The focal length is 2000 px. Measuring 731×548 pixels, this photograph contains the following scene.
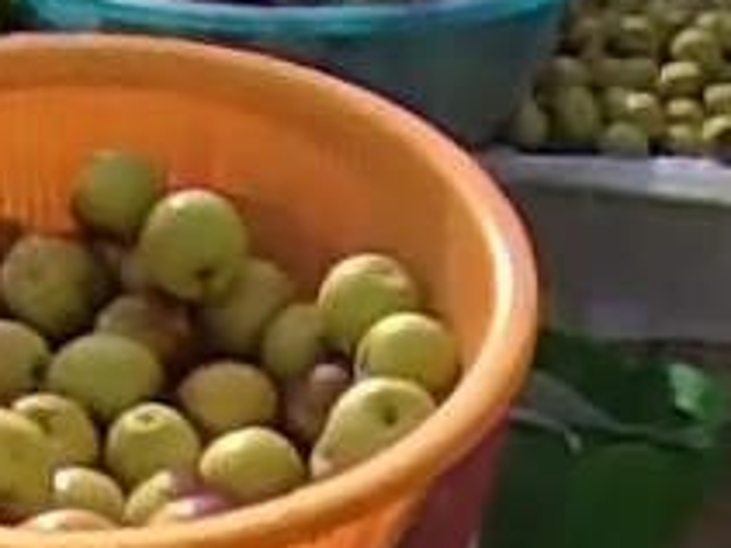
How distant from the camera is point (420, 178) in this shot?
2.299 feet

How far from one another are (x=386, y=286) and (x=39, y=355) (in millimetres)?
121

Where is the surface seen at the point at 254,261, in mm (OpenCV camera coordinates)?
(-40, -5, 727)

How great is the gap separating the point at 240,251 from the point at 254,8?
0.124 metres

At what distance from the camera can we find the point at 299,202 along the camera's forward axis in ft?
2.426

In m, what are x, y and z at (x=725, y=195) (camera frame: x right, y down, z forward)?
(0.226, -0.049, 1.247)

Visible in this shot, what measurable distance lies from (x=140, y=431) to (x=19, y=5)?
30.6cm

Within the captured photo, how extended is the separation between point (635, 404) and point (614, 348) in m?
0.082

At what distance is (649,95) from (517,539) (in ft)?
1.233

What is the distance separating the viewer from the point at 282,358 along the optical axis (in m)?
0.688

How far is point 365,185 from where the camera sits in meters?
0.716

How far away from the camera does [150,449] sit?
653mm

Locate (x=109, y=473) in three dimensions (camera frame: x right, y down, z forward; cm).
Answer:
(-8.2, 6.3, 64.8)

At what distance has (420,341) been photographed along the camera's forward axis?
65.3cm

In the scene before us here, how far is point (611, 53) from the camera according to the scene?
1374 millimetres

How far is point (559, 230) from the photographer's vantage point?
125.8 cm

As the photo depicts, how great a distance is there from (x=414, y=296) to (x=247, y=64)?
0.387ft

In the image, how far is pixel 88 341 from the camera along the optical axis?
0.684m
